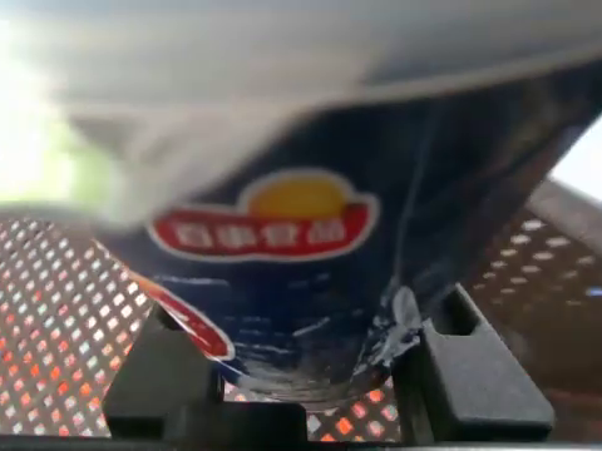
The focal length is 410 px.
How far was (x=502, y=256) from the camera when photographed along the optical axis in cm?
19.7

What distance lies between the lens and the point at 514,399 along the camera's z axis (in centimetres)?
6.8

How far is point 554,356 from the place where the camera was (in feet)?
0.62

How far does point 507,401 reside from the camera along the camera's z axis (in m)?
0.07
